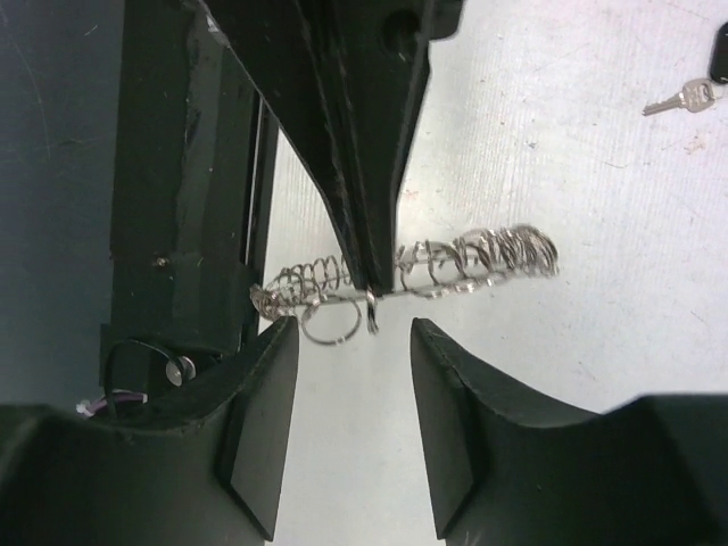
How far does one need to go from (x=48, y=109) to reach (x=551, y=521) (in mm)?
534

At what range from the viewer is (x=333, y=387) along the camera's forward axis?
16.40 inches

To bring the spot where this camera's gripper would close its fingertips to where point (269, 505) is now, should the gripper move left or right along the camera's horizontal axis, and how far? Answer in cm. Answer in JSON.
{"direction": "left", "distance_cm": 1.9}

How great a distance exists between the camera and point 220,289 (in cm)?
42.3

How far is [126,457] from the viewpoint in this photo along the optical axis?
0.04m

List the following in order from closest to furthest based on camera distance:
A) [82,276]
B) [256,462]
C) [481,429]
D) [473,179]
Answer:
[481,429] → [256,462] → [473,179] → [82,276]

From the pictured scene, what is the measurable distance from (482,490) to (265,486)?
0.176ft

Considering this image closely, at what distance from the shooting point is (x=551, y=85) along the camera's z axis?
37.1cm

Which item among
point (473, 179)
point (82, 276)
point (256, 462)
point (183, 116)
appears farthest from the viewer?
point (82, 276)

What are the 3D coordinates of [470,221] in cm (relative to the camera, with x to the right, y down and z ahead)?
(9.4, -4.3, 38.9)

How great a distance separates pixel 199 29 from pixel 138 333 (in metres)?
0.29

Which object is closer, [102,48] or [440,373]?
[440,373]

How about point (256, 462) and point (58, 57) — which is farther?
point (58, 57)

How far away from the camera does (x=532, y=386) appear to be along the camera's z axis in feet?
1.29

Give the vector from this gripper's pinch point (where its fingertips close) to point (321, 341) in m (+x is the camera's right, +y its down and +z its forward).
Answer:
(-0.034, 0.046, 0.265)

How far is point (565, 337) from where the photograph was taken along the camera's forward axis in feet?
1.27

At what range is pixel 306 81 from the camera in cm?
9.6

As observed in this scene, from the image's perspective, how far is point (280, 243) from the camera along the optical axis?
1.353ft

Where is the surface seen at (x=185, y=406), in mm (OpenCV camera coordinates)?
(-31, 24, 77)

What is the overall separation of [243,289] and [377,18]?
1.179ft

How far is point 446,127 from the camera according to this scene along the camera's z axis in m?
0.39

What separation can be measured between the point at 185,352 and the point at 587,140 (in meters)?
0.41

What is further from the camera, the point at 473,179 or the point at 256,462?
the point at 473,179

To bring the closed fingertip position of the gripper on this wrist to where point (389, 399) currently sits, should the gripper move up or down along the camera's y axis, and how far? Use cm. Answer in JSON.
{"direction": "down", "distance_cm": 9.9}

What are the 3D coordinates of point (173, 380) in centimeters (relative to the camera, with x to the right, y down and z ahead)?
(-17.9, 10.4, 42.5)

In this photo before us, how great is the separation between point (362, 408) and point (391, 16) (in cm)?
37.3

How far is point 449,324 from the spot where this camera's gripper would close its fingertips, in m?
0.26
